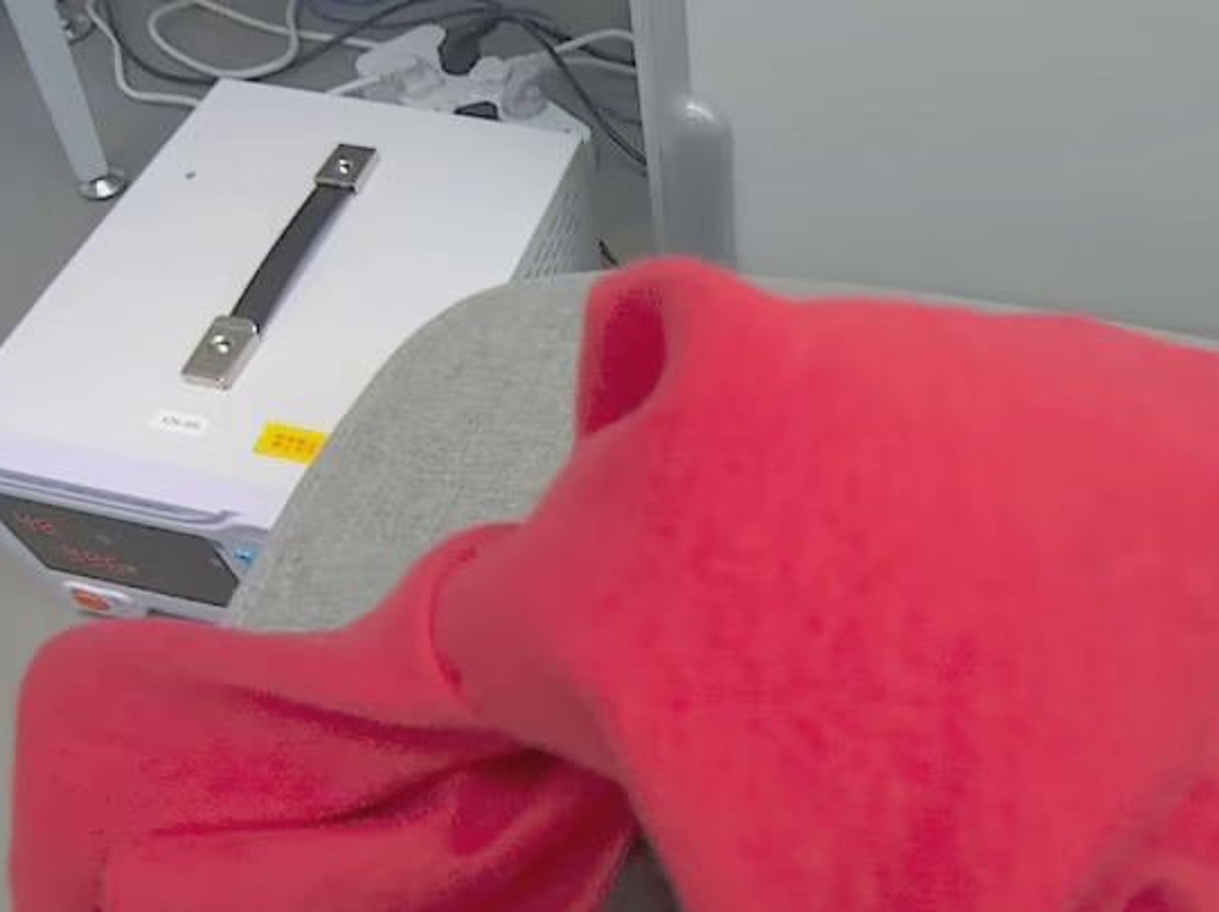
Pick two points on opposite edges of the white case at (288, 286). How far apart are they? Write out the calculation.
True span ≈ 39.5 cm
Endpoints: (7, 553), (470, 115)
Apparent span = √((470 - 7)² + (553 - 115)²) = 637 px
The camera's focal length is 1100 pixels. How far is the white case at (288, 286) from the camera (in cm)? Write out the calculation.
Depth = focal length · true span / apparent span = 1100 · 39.5 / 637 = 68.2 cm
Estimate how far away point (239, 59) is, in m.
1.03
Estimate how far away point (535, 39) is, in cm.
99.5
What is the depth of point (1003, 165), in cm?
57.6
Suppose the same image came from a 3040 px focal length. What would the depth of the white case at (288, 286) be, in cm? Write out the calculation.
Depth = focal length · true span / apparent span = 3040 · 39.5 / 637 = 188.5 cm
